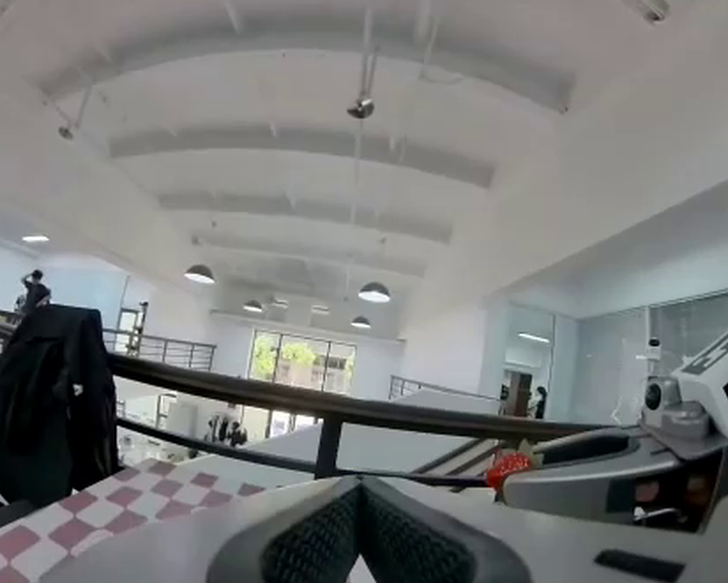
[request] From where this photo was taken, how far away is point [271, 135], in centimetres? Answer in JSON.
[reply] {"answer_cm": 313.3}
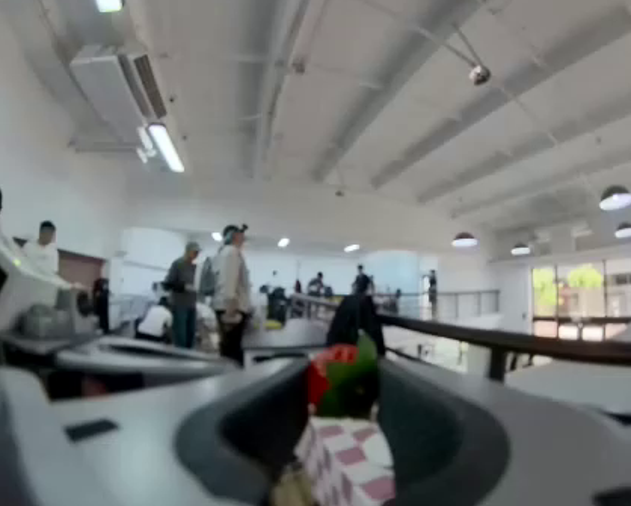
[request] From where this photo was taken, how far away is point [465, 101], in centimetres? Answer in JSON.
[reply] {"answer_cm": 239.9}
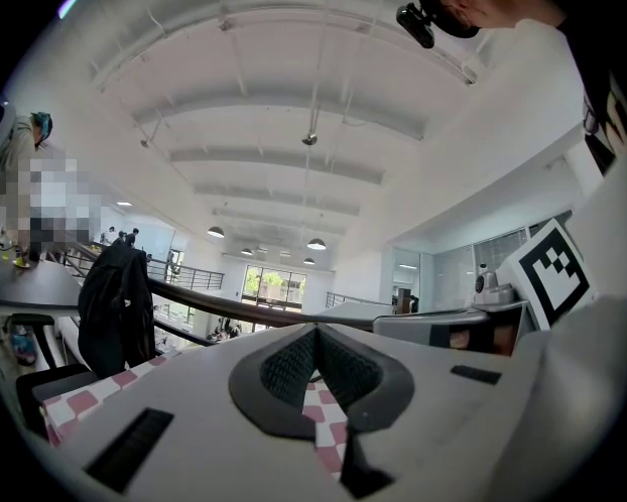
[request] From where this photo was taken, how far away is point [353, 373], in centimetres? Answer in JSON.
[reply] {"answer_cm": 6.5}
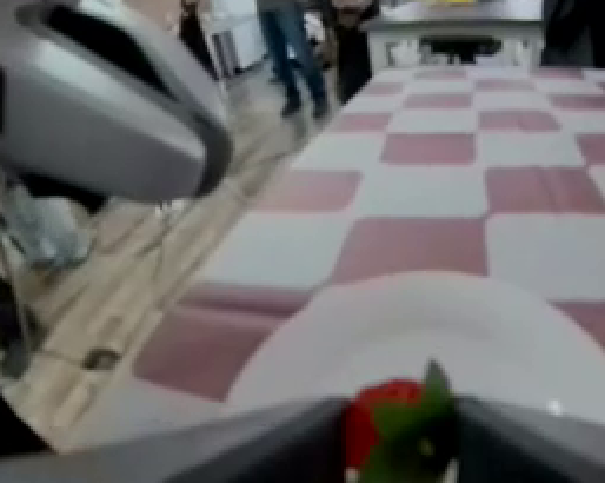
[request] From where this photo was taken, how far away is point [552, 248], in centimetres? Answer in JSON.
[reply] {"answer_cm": 16.3}
